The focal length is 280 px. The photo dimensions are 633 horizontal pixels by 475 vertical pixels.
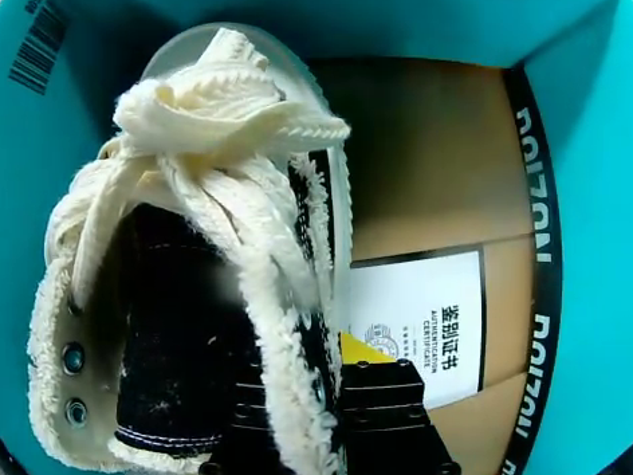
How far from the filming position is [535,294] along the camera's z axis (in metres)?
0.161

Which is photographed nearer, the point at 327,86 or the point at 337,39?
the point at 337,39

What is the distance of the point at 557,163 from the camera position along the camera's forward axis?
13.4cm

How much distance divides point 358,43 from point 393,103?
48 millimetres

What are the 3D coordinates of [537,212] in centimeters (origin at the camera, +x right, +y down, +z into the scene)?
(15.9, -1.8, 15.9)

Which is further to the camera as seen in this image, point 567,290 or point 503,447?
point 503,447

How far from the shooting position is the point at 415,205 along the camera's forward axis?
16.9cm

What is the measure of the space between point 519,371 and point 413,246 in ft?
0.472

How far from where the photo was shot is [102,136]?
104 mm

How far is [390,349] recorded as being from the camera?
168mm

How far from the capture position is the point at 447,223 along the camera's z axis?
0.169m

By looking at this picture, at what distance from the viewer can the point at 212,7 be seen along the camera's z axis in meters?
0.100

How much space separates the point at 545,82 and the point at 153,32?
25.3cm

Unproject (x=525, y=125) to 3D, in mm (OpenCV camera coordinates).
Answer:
(156, -85, 159)

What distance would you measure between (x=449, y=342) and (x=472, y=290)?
39 millimetres

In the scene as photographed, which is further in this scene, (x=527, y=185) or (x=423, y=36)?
(x=527, y=185)

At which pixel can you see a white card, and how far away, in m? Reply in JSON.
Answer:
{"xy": [428, 320], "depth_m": 0.169}

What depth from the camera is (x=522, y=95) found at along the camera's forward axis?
154 millimetres

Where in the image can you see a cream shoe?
[191, 252]
